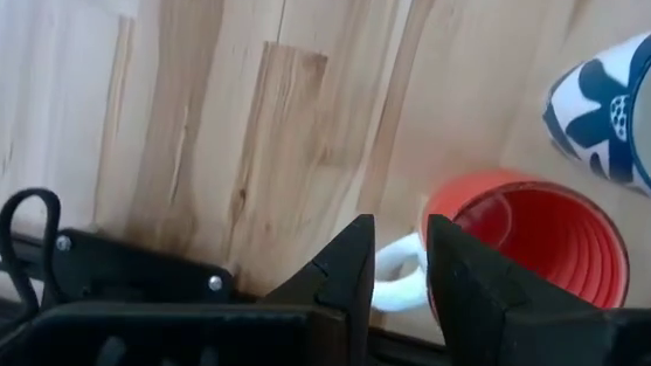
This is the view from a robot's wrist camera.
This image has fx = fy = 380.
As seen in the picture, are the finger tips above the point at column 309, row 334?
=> yes
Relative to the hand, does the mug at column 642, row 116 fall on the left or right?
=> right
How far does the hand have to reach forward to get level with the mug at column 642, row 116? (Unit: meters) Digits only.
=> 0.051
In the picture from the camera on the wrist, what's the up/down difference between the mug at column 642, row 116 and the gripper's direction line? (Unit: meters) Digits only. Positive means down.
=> -0.023
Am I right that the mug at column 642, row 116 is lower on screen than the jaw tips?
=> no
